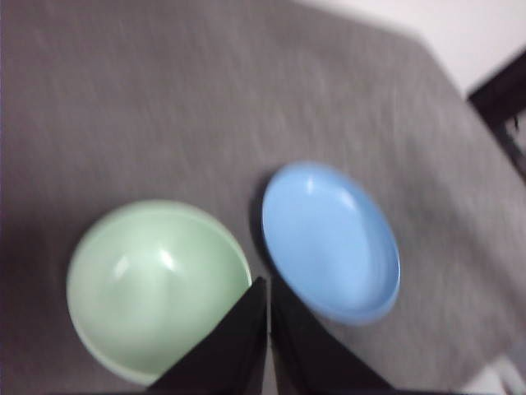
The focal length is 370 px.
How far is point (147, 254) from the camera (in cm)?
33.7
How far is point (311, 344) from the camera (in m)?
0.081
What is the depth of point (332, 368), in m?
0.072
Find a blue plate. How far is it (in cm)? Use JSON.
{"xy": [331, 243], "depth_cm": 47.3}
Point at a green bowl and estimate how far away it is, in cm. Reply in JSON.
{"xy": [158, 271], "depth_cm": 34.3}
